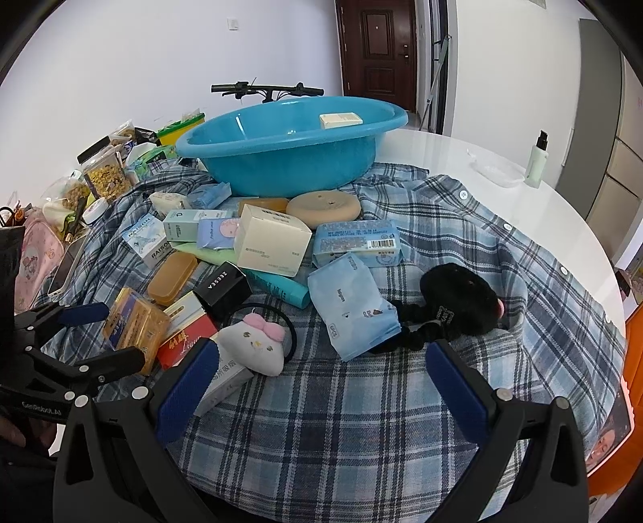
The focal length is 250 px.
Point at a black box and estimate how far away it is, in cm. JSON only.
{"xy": [221, 290], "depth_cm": 19.2}
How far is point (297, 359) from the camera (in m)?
0.17
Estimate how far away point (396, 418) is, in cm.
13.8
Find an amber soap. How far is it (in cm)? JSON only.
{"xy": [173, 277], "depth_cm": 22.0}
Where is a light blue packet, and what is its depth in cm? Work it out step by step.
Pixel: (349, 302)
Edge pixels: (323, 320), (378, 290)
Apparent span = √((378 - 323)² + (320 - 290)²) = 63 px
Physical span ≈ 4.1 cm
Depth = focal length · physical span / apparent span = 250 · 4.1 / 63 = 16.3 cm
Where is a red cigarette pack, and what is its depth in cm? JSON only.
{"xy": [188, 338], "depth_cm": 16.4}
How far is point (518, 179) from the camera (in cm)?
31.9
